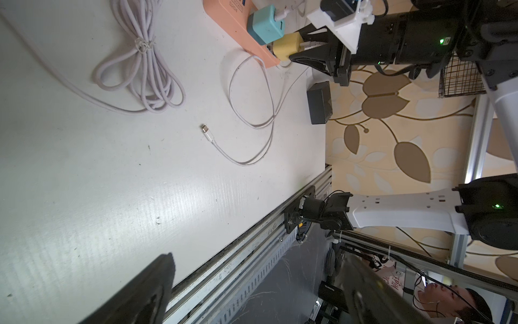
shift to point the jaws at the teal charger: Right by 1.1 centimetres and up by 13.1 centimetres.
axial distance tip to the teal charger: 26.4 centimetres.
